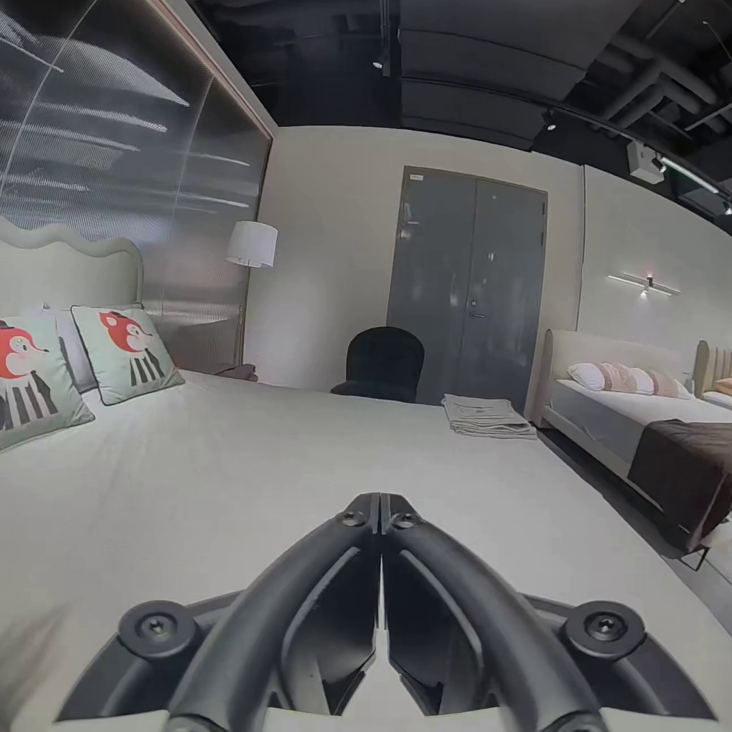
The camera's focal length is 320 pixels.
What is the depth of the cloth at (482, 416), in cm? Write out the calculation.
True size ≈ 29.8 cm
Endpoints: (446, 413), (527, 421)
Size in pixels = √((527 − 446)² + (421 − 413)²) = 81 px
Distance = focal length × true size ÷ size in pixels = 320 × 29.8 ÷ 81 = 117.7 cm
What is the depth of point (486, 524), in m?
0.535
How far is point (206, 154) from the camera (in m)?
1.761
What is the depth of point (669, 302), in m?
2.705
